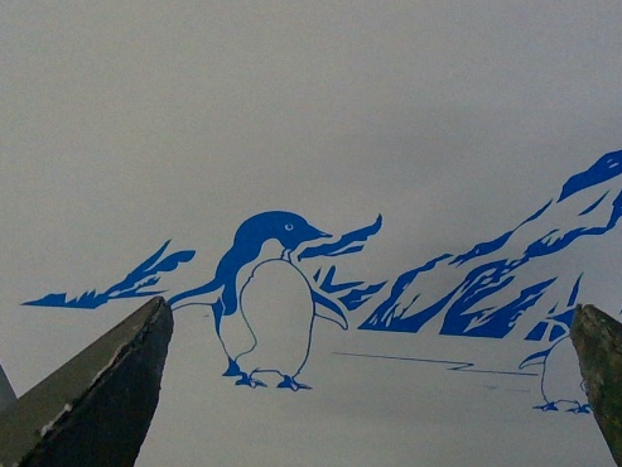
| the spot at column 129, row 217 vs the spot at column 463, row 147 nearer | the spot at column 463, row 147 |
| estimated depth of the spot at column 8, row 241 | 27.8 centimeters |
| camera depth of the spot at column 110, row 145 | 23.9 centimeters |
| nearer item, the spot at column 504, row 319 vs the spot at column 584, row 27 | the spot at column 584, row 27 |
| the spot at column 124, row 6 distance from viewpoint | 20.3 centimeters |
